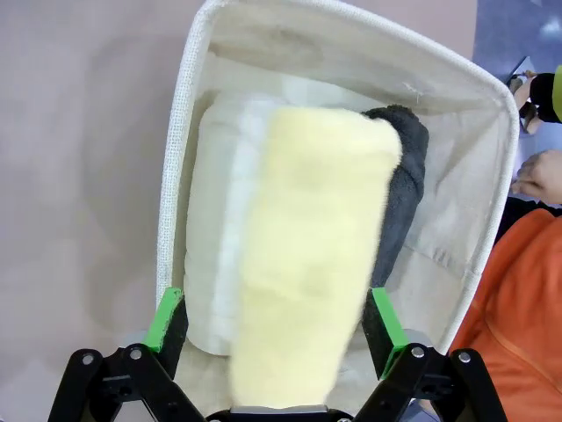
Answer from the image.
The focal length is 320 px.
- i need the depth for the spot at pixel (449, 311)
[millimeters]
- Somewhere near 234 millimeters.
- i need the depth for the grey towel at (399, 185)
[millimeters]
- Somewhere near 238 millimeters.
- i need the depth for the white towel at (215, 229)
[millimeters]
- Somewhere near 220 millimeters.
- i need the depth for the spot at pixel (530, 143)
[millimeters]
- Somewhere near 1326 millimeters.
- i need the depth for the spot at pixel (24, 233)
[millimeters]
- Somewhere near 249 millimeters.
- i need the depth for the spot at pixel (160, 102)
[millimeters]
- Somewhere near 252 millimeters.
